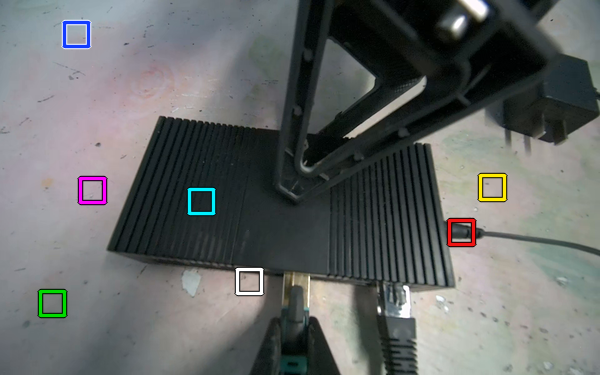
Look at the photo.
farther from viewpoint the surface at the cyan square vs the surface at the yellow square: the surface at the yellow square
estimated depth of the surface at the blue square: 17.3 cm
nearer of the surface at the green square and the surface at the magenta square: the surface at the green square
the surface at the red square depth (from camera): 11.1 cm
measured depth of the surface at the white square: 10.7 cm
